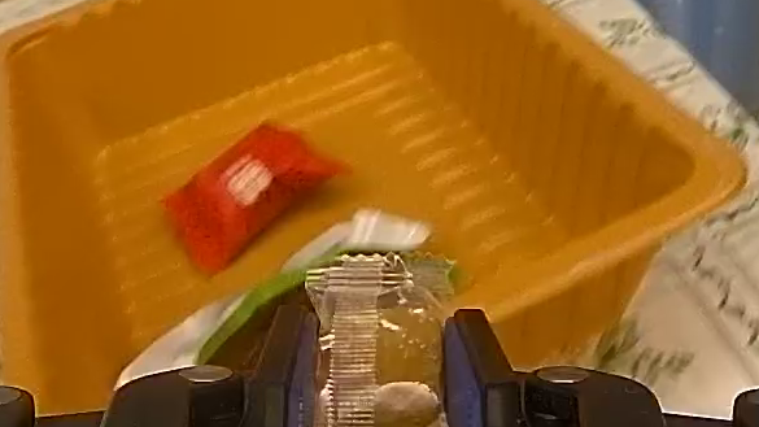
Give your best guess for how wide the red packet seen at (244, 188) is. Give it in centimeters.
Probably around 3.5 cm.

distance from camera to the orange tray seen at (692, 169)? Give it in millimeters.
Close to 267 mm.

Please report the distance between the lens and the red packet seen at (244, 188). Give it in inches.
Estimated at 14.5 in.

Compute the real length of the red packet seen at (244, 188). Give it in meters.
around 0.063 m

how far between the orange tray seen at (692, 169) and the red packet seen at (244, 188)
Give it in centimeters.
That's roughly 17.3 cm.

